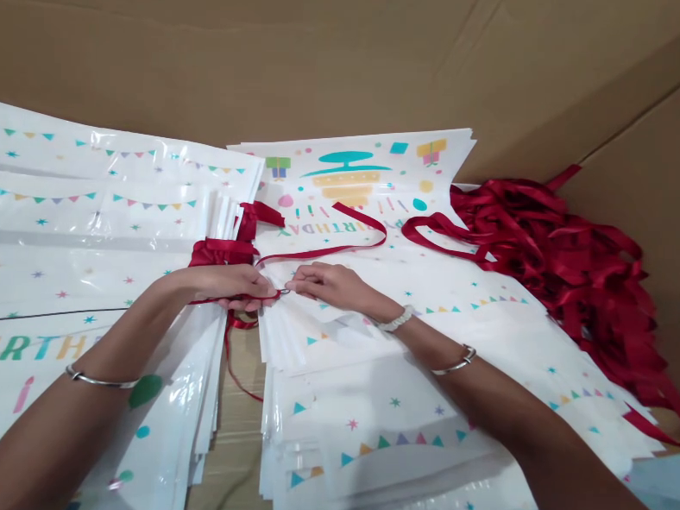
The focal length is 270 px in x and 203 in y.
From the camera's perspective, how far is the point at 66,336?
10.58 inches

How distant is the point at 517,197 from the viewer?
0.544 meters

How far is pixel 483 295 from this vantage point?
43.5 cm

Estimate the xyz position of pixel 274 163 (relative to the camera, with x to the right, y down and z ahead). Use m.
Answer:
(-0.119, -0.217, 0.472)

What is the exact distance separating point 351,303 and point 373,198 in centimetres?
32.3

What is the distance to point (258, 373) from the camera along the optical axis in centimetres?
31.8

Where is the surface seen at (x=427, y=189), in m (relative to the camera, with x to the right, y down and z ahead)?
(0.175, -0.180, 0.573)

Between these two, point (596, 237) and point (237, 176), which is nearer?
point (237, 176)

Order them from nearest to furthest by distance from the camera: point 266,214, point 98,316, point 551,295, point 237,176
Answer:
point 98,316
point 237,176
point 266,214
point 551,295

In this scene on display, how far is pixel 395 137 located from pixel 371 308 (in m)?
0.374

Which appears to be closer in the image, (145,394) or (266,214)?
(145,394)

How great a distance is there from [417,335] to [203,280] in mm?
244

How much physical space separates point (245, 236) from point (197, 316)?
0.165 m

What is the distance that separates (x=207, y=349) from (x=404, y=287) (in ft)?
0.929

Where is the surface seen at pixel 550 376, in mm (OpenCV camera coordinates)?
(262, 204, 372)

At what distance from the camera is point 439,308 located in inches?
15.50

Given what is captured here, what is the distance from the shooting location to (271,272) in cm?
37.9

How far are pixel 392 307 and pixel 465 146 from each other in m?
0.403

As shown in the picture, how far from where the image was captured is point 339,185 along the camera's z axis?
1.724 ft

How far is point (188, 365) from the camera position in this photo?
283 mm

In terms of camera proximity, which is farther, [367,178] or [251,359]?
[367,178]

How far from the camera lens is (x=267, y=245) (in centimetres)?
41.5

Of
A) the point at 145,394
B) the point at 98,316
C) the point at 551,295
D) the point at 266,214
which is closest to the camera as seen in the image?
the point at 145,394
